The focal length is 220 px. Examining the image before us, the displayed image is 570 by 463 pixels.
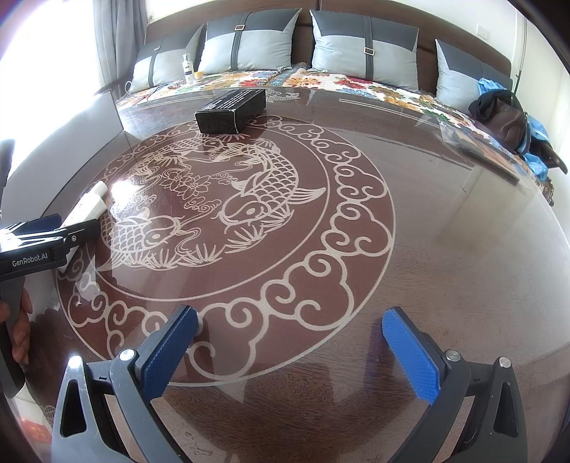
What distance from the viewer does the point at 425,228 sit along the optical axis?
5.99 inches

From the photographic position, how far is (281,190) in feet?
0.569

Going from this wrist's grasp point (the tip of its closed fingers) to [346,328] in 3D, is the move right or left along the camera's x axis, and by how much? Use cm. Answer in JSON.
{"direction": "right", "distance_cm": 3.0}

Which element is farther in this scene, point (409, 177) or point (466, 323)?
point (409, 177)

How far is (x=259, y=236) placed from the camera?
0.146 metres

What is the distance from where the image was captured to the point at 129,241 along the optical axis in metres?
0.144

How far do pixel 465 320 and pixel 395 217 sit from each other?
97 millimetres

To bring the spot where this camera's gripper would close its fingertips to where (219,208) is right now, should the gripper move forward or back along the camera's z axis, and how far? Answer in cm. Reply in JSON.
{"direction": "forward", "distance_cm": 3.3}

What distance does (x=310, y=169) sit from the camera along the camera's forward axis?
0.191 metres

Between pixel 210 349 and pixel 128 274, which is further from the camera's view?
pixel 128 274

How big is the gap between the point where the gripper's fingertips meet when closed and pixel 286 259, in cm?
2.8

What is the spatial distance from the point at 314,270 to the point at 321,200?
63 millimetres

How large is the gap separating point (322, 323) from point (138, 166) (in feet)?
0.863

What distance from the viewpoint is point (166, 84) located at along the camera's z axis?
0.907 metres

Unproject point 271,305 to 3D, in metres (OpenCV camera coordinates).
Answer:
(-0.009, 0.034, 0.118)

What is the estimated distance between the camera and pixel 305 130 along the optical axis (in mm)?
242

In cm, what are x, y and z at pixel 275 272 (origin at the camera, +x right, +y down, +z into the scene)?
(-0.7, 1.7, 13.0)

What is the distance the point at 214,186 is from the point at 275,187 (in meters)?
0.054

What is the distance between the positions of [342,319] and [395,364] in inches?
1.61

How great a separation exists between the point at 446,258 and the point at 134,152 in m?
0.382

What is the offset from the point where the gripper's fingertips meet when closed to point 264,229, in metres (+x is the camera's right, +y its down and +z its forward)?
(-0.017, -0.047, 0.020)

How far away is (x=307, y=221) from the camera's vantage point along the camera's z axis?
0.154m

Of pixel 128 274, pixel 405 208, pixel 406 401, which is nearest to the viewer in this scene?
pixel 406 401

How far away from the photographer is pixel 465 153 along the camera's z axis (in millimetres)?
249

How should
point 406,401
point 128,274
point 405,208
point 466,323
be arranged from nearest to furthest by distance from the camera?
point 406,401 → point 466,323 → point 128,274 → point 405,208

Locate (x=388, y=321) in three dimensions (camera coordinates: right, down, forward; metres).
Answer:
(0.052, 0.040, 0.102)

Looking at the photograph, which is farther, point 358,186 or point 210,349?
point 358,186
